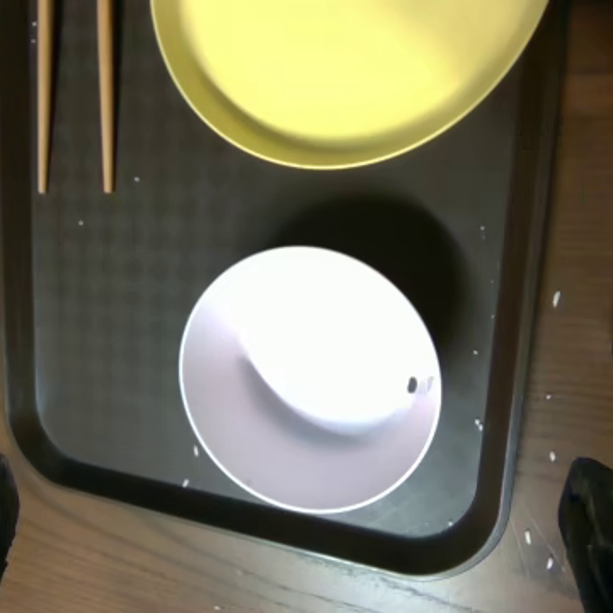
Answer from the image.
Question: The gripper needs to line up with the brown tray seen at x=113, y=257; what side-to-side move does that take, in inches? Answer in a sentence.
Answer: Measured sideways from the fingers, the position of the brown tray seen at x=113, y=257 is 3.9 in to the left.

Question: Measure the gap from the fingertips to the white bowl seen at x=310, y=373. [inches] Answer in a sentence.
Answer: The separation between the fingertips and the white bowl seen at x=310, y=373 measures 7.6 in.

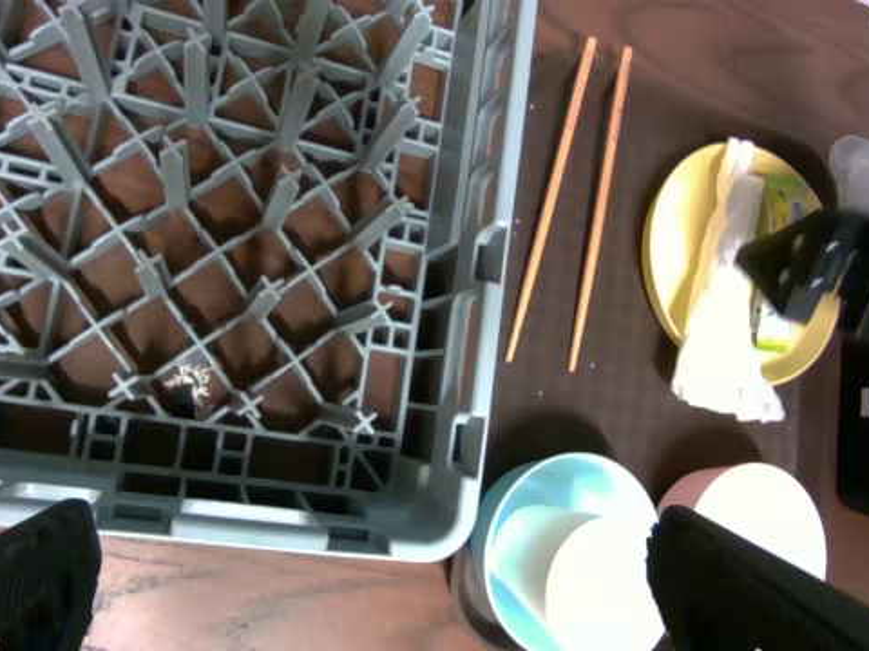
Question: The gripper needs to line up with the yellow plate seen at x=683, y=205; what side-to-side move does that take, in inches? Answer in a sentence.
Answer: Measured sideways from the fingers, the position of the yellow plate is 9.1 in to the right.

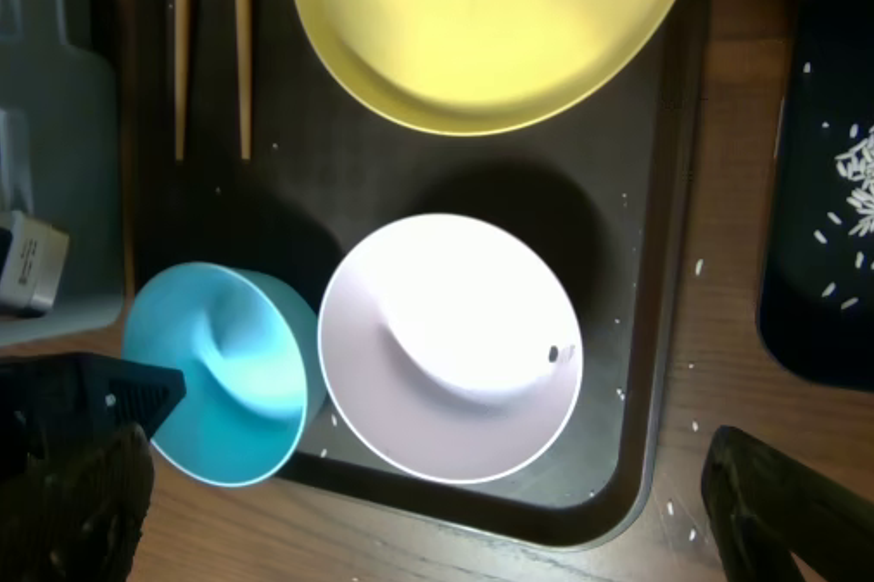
Question: The gripper needs to line up with the white bowl seen at x=449, y=339; what side-to-side move does that take, in inches? Answer in a sentence.
Answer: Measured sideways from the fingers, the position of the white bowl seen at x=449, y=339 is 0.6 in to the right.

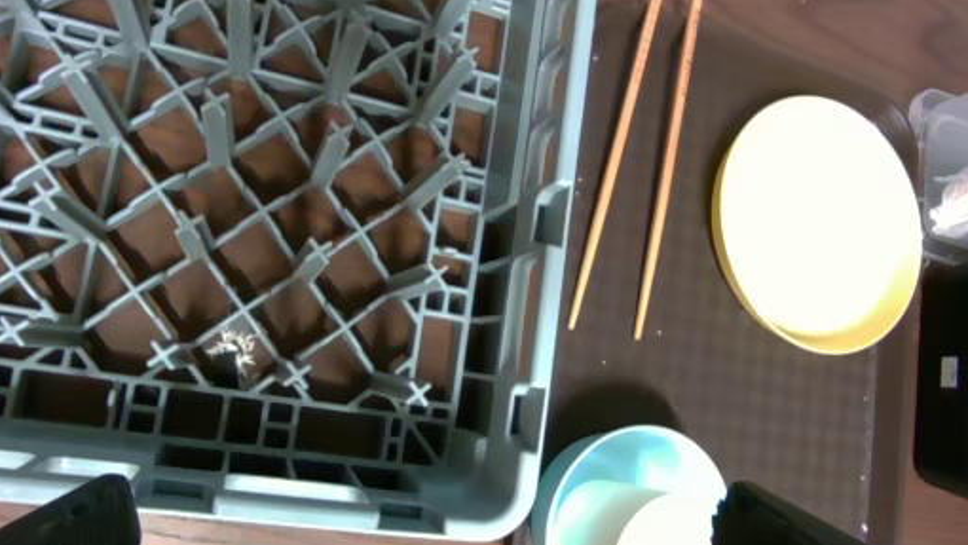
Question: The gripper needs to line up with the grey dish rack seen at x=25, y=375; what side-to-side move does that take, in inches? Answer in a sentence.
Answer: Measured sideways from the fingers, the position of the grey dish rack is 7.6 in to the left.

